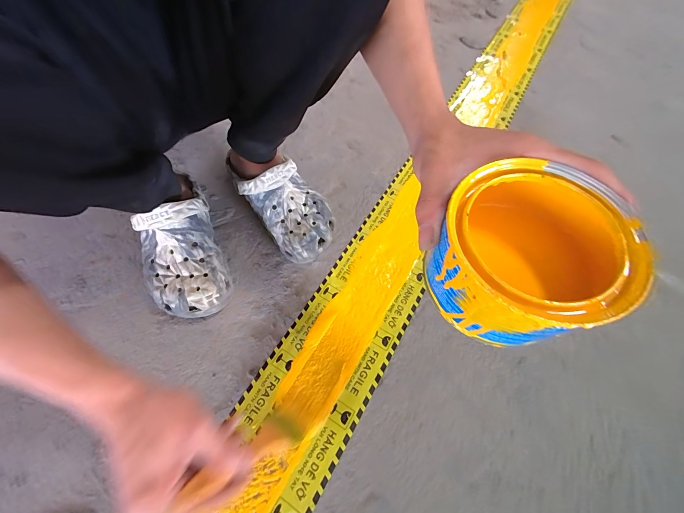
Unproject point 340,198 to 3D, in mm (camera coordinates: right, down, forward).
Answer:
(-2, -105, 529)

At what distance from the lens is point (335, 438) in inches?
13.72

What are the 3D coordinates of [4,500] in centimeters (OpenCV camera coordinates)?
(-36.4, 26.2, 31.5)

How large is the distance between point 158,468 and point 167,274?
248 mm

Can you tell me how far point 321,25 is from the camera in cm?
20.7

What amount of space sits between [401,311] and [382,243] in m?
0.117

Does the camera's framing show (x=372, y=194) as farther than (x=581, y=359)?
Yes

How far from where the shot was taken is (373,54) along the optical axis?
27.8 cm

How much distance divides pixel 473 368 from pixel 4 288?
48.2 centimetres

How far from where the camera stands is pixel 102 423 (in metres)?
0.227

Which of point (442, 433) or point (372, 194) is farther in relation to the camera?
point (372, 194)

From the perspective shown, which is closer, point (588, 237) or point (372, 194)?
point (588, 237)

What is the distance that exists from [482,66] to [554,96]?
548 mm

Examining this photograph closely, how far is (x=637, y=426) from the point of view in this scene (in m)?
0.359

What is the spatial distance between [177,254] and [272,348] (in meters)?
0.183

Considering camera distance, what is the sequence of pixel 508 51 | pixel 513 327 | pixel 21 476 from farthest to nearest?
pixel 508 51, pixel 21 476, pixel 513 327

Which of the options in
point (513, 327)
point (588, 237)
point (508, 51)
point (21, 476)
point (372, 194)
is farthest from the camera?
point (508, 51)

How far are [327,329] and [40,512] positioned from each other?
1.177 ft

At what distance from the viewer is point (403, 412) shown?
363mm

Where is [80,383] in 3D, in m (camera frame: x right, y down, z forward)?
(-0.195, 0.095, 0.218)

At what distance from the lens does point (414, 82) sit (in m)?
0.250

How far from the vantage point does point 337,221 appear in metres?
0.498

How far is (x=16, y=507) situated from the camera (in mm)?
311
